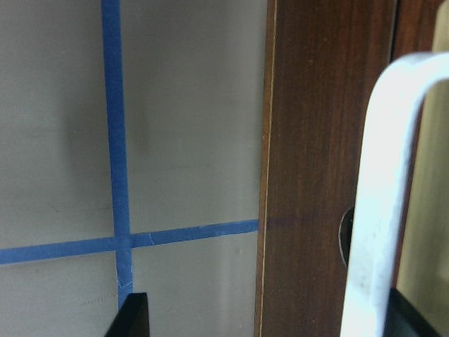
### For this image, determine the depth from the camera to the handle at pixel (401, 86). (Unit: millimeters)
105 mm

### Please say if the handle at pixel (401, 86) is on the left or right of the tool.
right

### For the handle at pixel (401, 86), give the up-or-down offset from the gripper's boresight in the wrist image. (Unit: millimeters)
up: 85 mm

